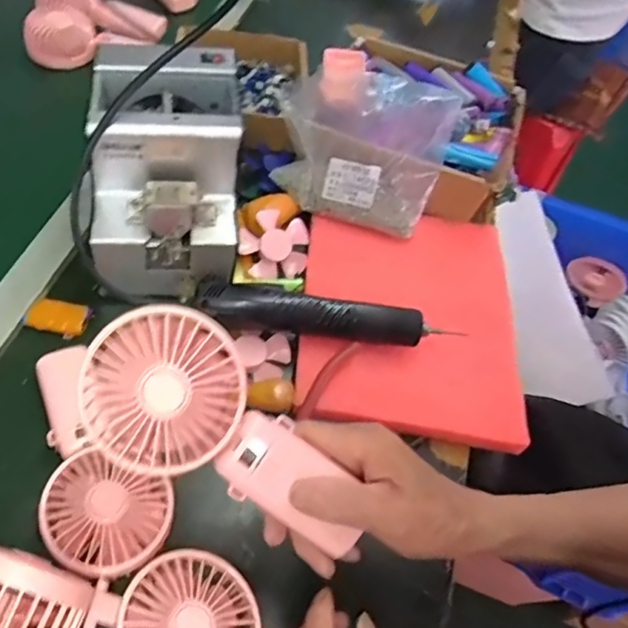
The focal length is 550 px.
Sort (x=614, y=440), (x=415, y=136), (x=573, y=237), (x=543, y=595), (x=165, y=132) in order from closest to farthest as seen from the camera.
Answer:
1. (x=165, y=132)
2. (x=543, y=595)
3. (x=415, y=136)
4. (x=614, y=440)
5. (x=573, y=237)

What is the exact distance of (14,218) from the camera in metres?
0.708

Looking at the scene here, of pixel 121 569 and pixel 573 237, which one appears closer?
pixel 121 569

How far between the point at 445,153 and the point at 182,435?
457mm

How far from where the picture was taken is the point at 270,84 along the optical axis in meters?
0.685

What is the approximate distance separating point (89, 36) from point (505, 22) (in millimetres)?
612

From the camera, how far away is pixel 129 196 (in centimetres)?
45.4

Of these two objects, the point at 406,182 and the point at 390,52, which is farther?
the point at 390,52

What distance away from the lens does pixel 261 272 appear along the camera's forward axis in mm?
530

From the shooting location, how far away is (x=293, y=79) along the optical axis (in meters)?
0.705

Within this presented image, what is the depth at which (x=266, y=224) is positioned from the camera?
541mm

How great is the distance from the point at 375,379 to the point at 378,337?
0.127 ft

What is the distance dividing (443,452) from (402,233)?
22.1 centimetres

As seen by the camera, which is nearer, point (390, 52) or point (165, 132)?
point (165, 132)

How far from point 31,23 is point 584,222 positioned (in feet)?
2.789

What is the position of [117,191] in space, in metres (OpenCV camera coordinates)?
(-0.170, -0.105, 0.453)

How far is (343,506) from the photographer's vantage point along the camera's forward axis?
0.303 m

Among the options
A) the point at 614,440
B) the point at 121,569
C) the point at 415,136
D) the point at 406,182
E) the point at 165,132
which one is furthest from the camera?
the point at 614,440

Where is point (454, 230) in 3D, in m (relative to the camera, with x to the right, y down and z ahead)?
(0.138, -0.085, 0.610)

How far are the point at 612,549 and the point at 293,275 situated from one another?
321 millimetres

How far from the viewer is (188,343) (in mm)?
286

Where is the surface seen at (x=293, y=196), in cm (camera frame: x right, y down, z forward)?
(-2.6, -12.2, 58.3)

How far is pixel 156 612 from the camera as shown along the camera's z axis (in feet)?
1.034
